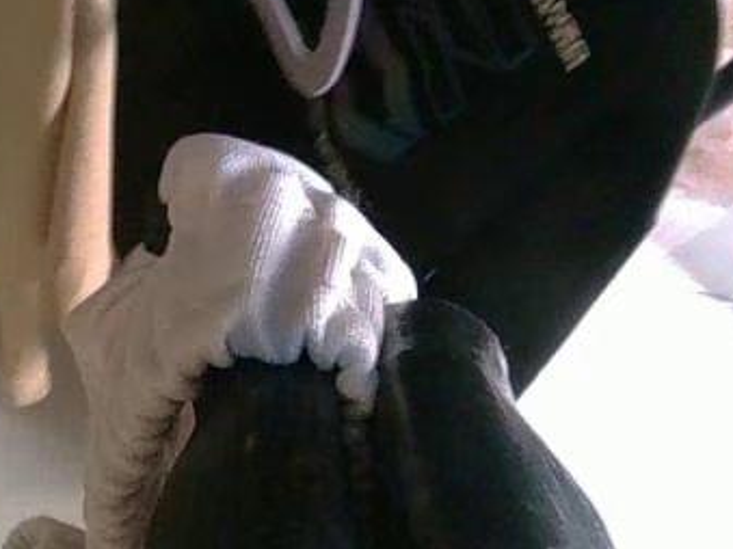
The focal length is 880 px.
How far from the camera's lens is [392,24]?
1.469 ft

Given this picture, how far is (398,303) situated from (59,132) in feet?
0.896

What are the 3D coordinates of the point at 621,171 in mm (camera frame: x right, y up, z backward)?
(105, 43, -380)

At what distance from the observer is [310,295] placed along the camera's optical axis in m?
0.077

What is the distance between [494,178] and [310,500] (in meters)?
0.376

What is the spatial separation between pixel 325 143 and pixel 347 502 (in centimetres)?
45.4

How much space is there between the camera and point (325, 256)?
8.2 centimetres

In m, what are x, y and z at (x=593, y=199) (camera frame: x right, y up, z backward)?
(0.097, 0.032, -0.393)

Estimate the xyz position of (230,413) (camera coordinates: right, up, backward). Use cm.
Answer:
(-1.1, -1.1, -7.0)

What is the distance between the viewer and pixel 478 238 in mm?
445

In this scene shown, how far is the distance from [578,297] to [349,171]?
154 millimetres

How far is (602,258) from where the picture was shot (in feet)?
1.312

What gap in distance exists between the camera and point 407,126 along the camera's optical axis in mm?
463

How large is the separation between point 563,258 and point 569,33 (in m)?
0.100

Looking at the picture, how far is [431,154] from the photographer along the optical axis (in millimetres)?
455

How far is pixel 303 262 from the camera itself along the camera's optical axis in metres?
0.081

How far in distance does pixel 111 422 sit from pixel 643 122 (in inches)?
12.68

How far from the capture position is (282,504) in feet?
0.205
